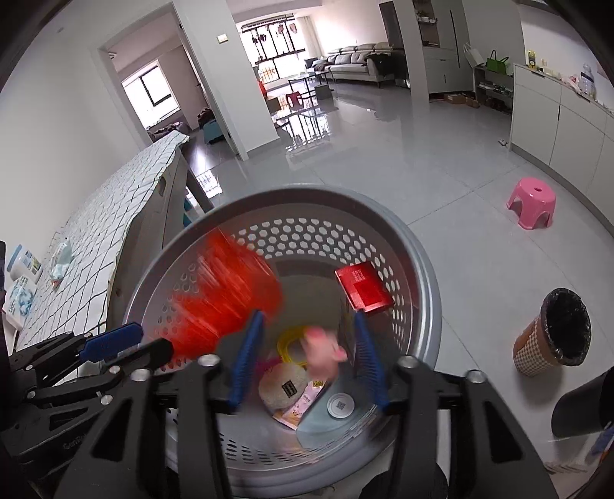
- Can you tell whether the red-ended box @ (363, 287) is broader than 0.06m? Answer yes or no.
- no
